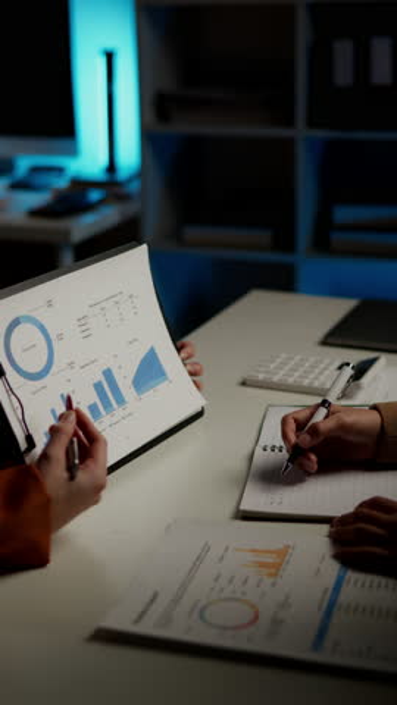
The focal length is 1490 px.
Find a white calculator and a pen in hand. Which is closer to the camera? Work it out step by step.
White calculator: pixel (310, 373), depth ≈ 173.6 cm
Pen in hand: pixel (322, 410), depth ≈ 152.2 cm
Compare the depths: 152.2 < 173.6
Closer: pen in hand
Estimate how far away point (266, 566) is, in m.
1.300
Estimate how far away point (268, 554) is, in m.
1.317
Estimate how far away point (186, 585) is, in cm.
127.5
